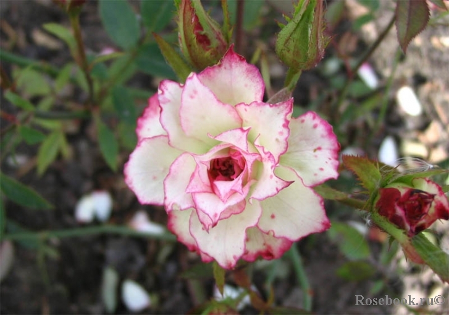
Operator: Could you work out the distance between the flower stem at (87, 233) and the rose petal at (312, 149)?
Options: 12 centimetres | 7 centimetres | 4 centimetres
Robot: 12 centimetres
Operator: If I'm looking through this camera, how far away is the rose petal at (312, 149)?
Options: 14 centimetres | 24 centimetres
Robot: 14 centimetres
Operator: Find the distance between the flower stem at (87, 233) and the camera.
Options: 12 centimetres | 23 centimetres | 79 centimetres | 43 centimetres
Robot: 23 centimetres
